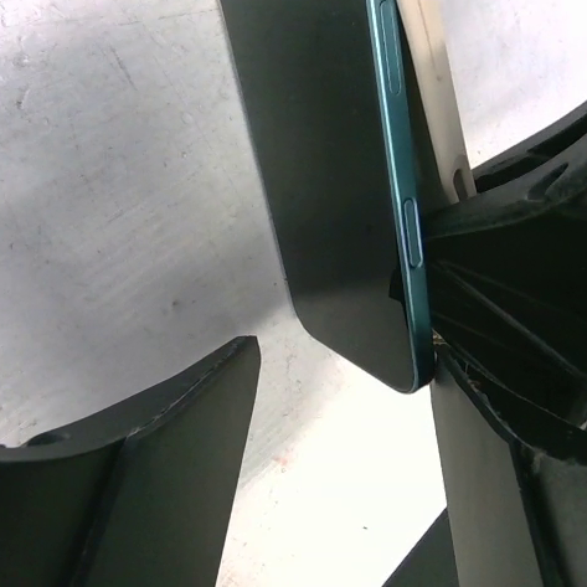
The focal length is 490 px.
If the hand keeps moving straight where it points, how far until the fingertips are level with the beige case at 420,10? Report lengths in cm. approximately 3.4 centimeters
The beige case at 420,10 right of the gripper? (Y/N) Y
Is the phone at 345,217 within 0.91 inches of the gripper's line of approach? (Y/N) N
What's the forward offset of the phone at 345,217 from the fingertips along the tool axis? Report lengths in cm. approximately 1.9 centimeters
